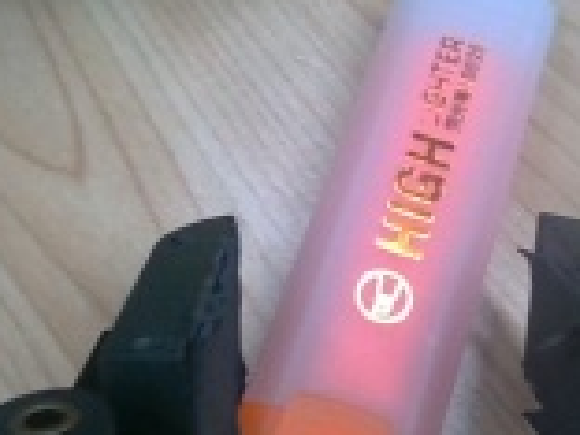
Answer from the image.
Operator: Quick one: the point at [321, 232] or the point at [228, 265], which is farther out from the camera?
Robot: The point at [321, 232].
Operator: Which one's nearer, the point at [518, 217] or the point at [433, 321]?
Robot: The point at [433, 321].
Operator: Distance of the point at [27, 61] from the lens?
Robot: 0.136 metres.
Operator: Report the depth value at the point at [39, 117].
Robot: 0.131 metres.
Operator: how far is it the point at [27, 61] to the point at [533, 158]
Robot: 0.084 metres.
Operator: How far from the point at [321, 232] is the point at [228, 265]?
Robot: 0.023 metres.
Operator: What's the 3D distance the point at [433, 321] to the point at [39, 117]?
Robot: 0.072 metres.
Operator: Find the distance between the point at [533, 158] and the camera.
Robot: 0.127 metres.
